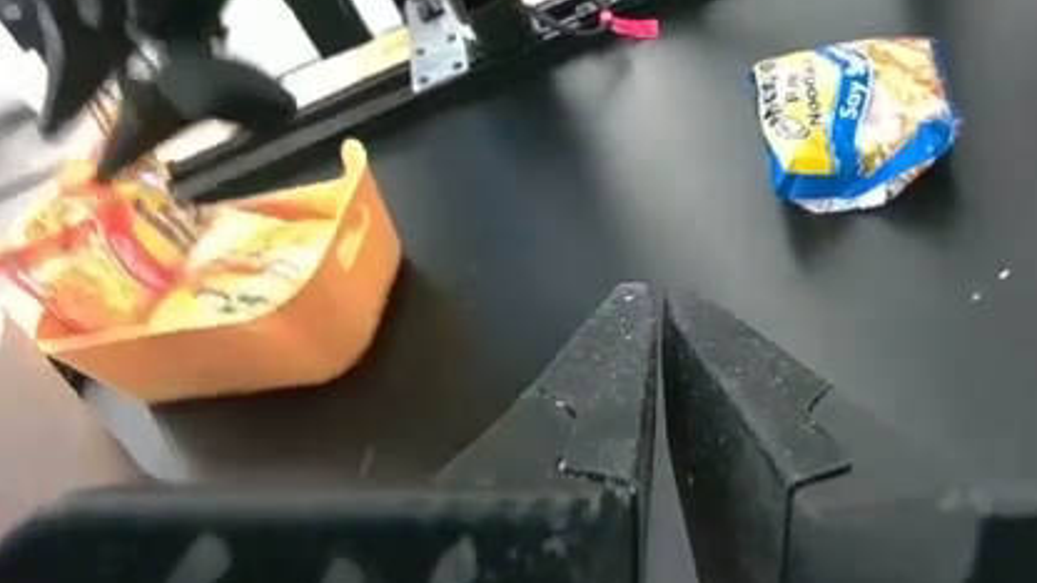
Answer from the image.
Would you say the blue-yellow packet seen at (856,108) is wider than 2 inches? Yes.
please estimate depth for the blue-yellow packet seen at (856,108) Approx. 17.2 inches.
